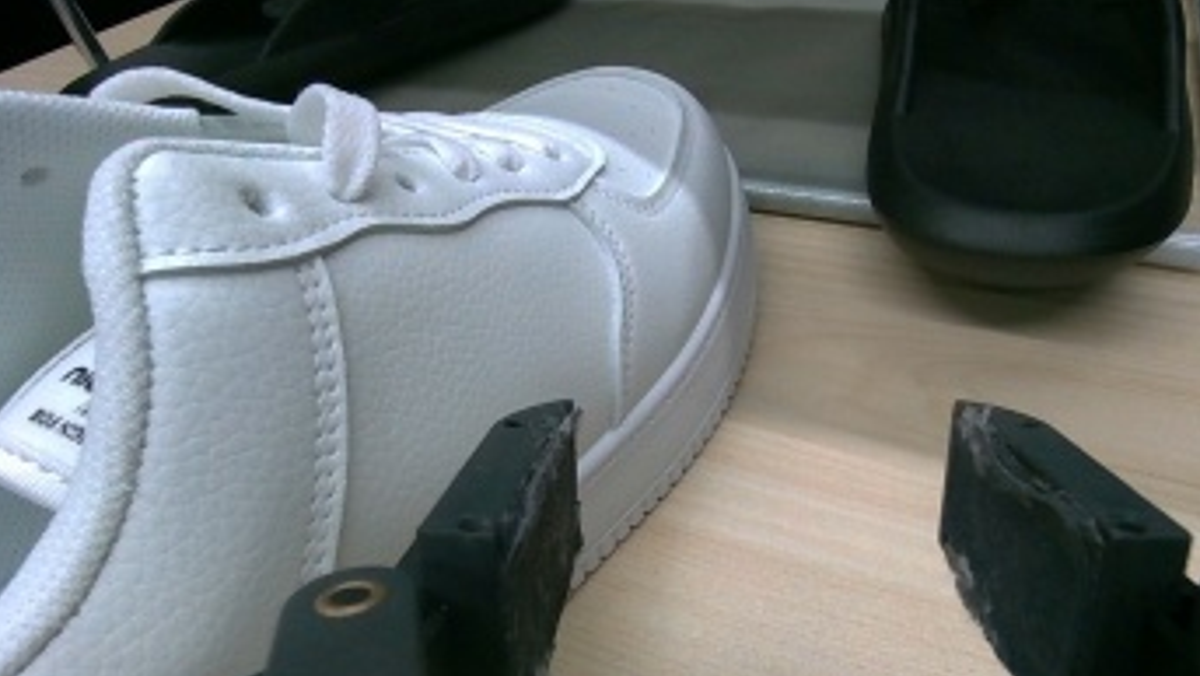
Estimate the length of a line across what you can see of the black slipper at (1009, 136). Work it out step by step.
Physical size ≈ 9.0 cm
Edge pixels: (872, 136), (1191, 136)
Apparent size = 1191 − 872 = 319 px
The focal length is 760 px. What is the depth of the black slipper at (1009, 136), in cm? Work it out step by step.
Distance = focal length × physical size ÷ apparent size = 760 × 9.0 ÷ 319 = 21.4 cm
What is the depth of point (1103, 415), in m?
0.20
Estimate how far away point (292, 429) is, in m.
0.10
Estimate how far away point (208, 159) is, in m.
0.10
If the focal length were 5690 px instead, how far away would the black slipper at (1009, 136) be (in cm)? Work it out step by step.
Distance = focal length × physical size ÷ apparent size = 5690 × 9.0 ÷ 319 = 160.5 cm
